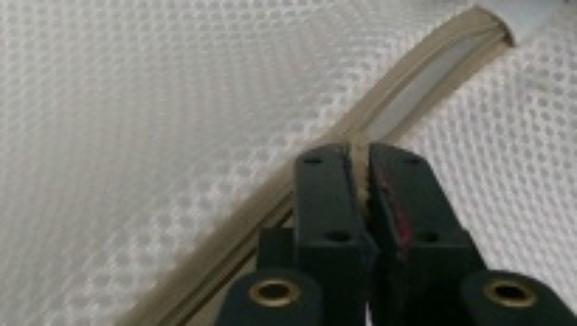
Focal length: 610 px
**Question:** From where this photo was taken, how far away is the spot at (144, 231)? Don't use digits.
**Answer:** Eleven centimetres.

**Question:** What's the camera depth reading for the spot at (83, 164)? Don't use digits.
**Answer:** Fifteen centimetres.

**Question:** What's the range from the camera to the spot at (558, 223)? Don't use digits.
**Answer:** Fifteen centimetres.

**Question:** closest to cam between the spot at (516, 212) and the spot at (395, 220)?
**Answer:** The spot at (395, 220).

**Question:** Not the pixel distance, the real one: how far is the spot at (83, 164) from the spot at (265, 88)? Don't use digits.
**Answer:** Five centimetres.

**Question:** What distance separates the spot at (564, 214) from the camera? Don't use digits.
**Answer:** Fifteen centimetres.

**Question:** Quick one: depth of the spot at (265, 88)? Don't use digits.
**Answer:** Sixteen centimetres.

